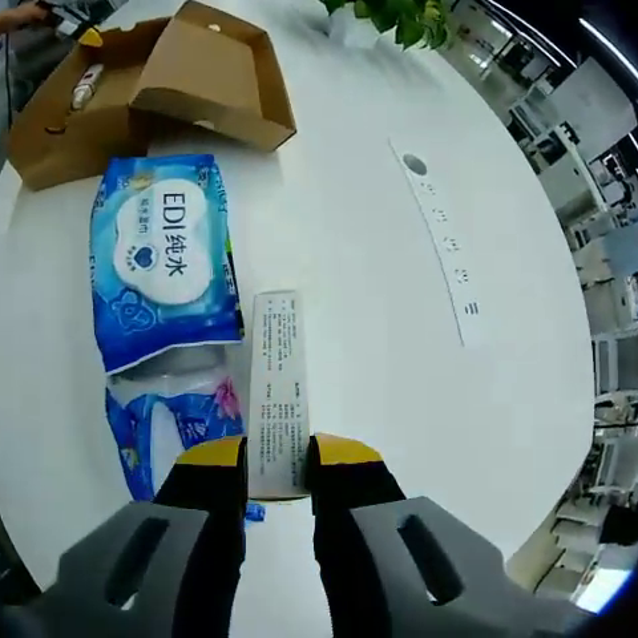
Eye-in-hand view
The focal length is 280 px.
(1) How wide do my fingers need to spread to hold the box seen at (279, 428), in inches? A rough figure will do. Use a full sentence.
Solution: The box seen at (279, 428) has a width of 1 inch.
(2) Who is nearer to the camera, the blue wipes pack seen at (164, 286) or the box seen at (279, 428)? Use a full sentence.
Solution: Between the blue wipes pack seen at (164, 286) and the box seen at (279, 428), the lens is nearest to the box.
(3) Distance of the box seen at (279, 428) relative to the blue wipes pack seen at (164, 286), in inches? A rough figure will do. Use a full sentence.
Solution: Going straight from the blue wipes pack seen at (164, 286) to the box seen at (279, 428) covers 5 inches.
